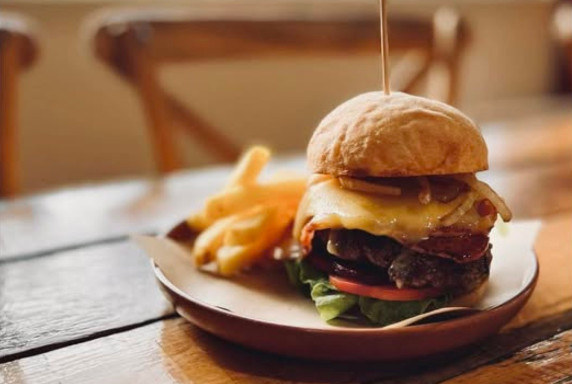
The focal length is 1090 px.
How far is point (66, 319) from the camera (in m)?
0.649
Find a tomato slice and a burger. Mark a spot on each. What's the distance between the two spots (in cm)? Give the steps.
Tomato slice: pixel (383, 290), depth: about 60.8 cm
Burger: pixel (395, 210), depth: about 61.0 cm
Difference across the image: about 4.6 cm
Depth difference = 61.0 - 60.8 = 0.2 cm
Straight-line distance = sqrt(difference across the image^2 + depth difference^2) = sqrt(4.6^2 + 0.2^2) = 4.6 cm
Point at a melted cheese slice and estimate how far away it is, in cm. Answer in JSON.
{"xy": [378, 213], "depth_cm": 61.0}
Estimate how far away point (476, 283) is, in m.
0.623
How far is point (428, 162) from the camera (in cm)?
60.2
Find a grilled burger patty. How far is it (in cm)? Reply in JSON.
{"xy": [394, 262], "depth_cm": 61.2}
